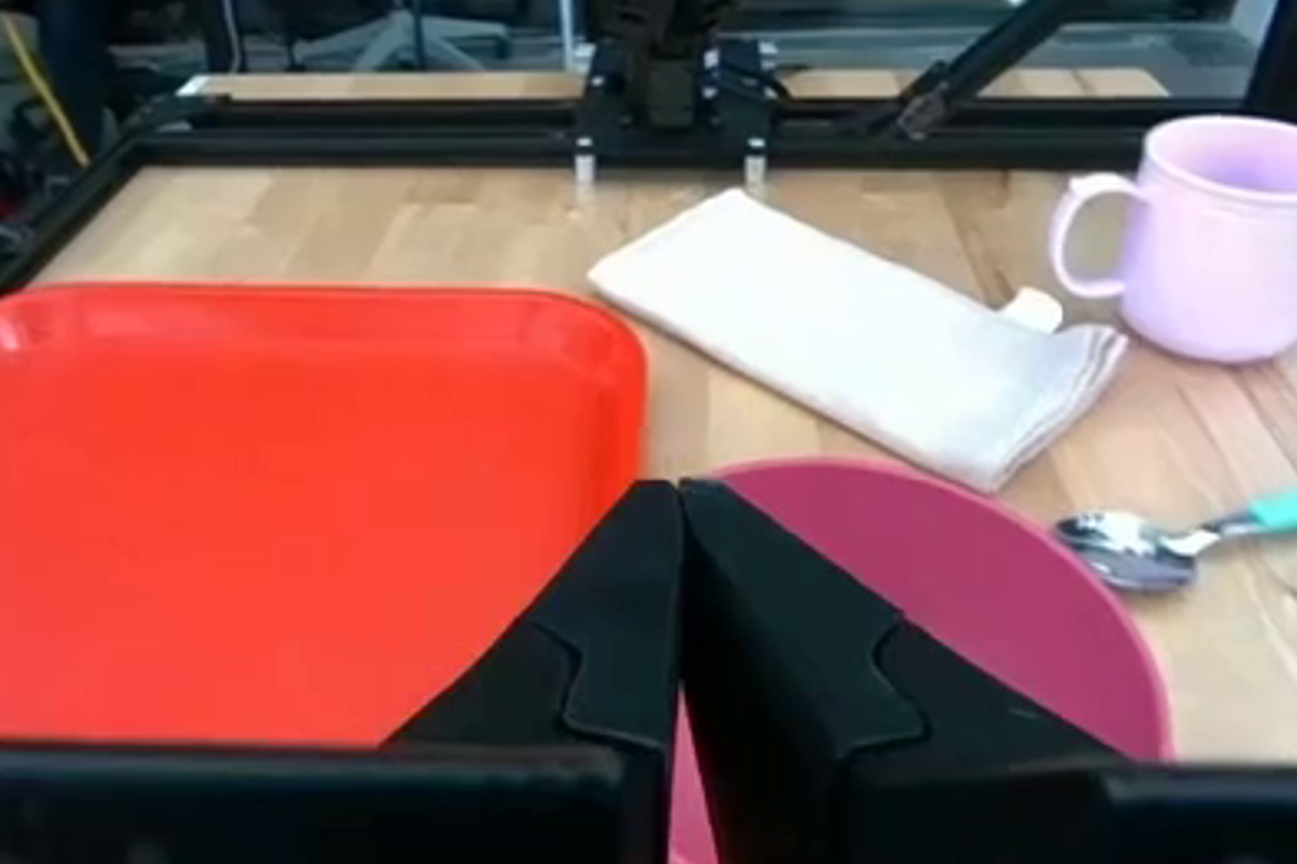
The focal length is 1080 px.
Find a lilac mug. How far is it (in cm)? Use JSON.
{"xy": [1229, 306], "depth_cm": 47.0}
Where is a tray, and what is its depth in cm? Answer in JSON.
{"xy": [183, 514], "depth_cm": 44.0}
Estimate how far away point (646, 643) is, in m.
0.069
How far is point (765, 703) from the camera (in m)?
0.071
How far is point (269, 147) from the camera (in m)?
0.720
